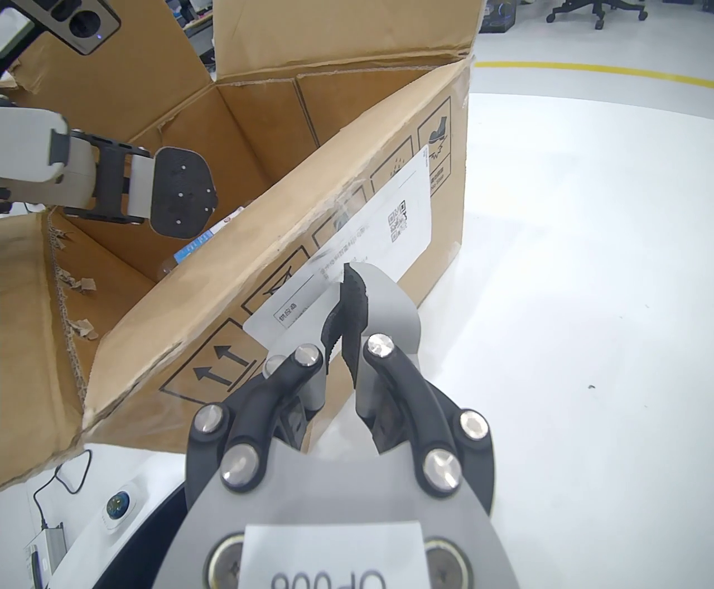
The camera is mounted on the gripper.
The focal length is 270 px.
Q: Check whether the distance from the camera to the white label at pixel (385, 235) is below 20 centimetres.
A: yes
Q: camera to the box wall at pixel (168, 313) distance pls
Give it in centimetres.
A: approx. 10.5 centimetres
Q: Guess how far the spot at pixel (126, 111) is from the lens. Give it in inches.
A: approx. 10.2 inches
